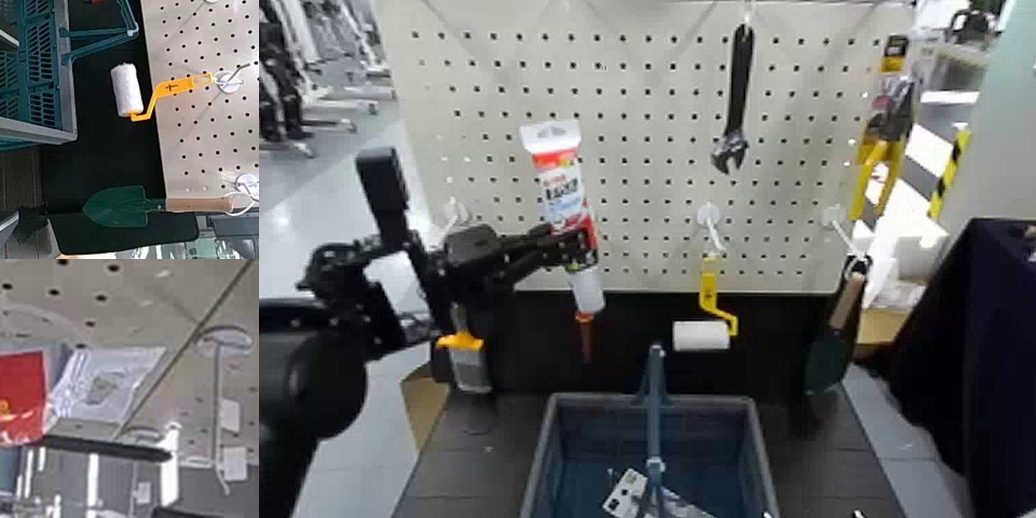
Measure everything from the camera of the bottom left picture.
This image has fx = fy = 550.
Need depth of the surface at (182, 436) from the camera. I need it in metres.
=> 0.540 metres
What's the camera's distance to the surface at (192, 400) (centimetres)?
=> 47.1 centimetres
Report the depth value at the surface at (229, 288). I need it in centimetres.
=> 34.1 centimetres
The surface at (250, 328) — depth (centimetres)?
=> 37.7 centimetres
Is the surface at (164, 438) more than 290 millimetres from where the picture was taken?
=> Yep
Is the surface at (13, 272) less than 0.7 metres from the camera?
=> Yep
